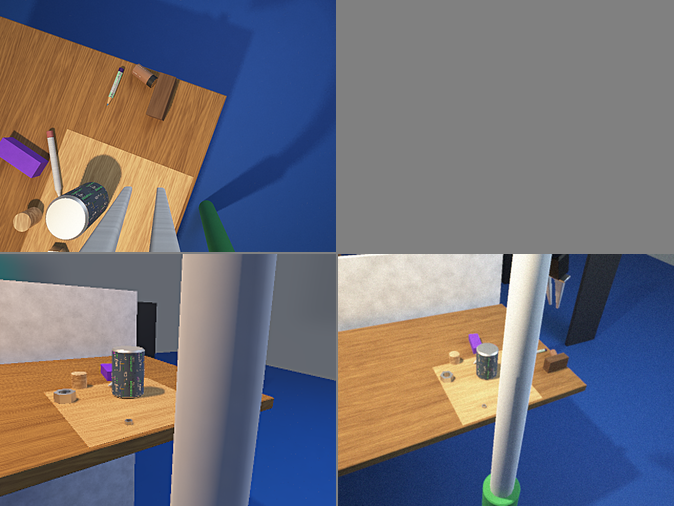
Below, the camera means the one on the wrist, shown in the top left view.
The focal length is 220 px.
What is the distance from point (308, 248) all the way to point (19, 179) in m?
1.466

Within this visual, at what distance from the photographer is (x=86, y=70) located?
0.486 meters

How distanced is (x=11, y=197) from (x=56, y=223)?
0.648 feet

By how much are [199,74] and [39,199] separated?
106.4cm

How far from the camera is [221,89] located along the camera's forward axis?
4.288ft

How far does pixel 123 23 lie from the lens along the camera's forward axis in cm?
135.8

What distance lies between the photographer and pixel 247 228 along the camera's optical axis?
126.8 cm

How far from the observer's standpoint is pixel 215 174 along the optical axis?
1.291 metres

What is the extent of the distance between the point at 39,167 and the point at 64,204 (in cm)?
14.3

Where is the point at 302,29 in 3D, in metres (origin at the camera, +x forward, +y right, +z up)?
(1.292, 0.794, 0.569)

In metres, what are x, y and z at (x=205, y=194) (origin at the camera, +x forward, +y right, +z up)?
(1.290, 0.217, -0.397)

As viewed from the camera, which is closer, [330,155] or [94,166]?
[94,166]

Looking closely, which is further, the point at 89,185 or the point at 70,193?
the point at 89,185

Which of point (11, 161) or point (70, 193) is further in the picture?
point (11, 161)

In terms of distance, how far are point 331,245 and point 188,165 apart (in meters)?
1.306

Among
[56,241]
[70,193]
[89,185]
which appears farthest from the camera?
[56,241]

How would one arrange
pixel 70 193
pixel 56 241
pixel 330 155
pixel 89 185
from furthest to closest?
pixel 330 155 → pixel 56 241 → pixel 89 185 → pixel 70 193

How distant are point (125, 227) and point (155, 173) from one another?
13.0cm

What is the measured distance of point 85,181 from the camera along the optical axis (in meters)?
0.476

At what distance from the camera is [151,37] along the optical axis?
4.411 ft

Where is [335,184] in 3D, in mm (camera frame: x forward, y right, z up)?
(1249, 950, -331)

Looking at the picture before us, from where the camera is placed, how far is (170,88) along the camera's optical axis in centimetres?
42.4

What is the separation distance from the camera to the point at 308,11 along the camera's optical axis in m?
1.294
